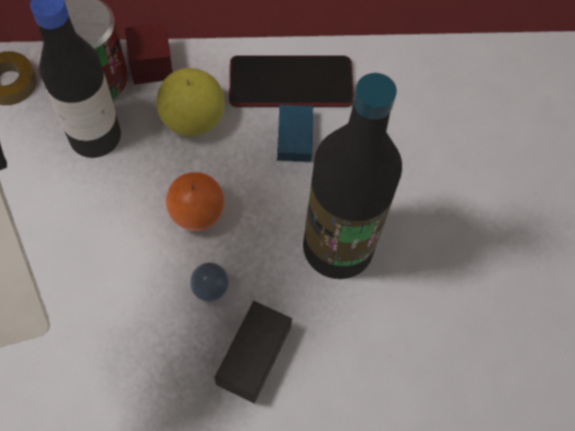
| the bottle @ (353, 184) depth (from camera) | 0.665 m |
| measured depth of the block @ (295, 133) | 0.894 m |
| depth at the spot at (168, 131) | 0.914 m |
